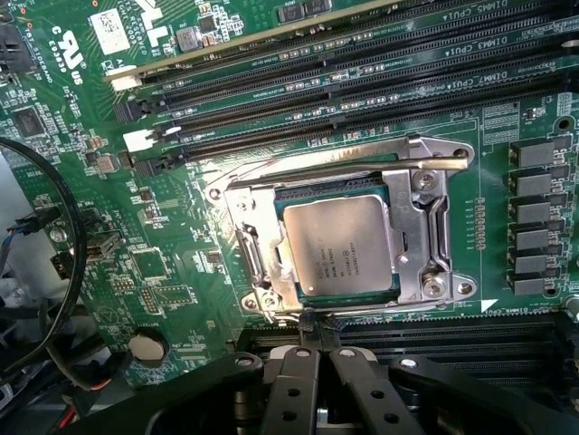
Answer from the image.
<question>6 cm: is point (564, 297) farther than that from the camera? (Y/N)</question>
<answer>Y.</answer>
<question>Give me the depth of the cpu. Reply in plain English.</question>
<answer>From the look of it, the cpu is 13.9 cm from the camera.</answer>
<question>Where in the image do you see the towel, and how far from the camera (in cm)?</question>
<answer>I can't spot any towel.</answer>
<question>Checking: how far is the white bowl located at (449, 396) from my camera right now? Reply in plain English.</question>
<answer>This image doesn't seem to have a white bowl in it.</answer>
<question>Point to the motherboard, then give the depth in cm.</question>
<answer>(164, 227), 16.1 cm</answer>
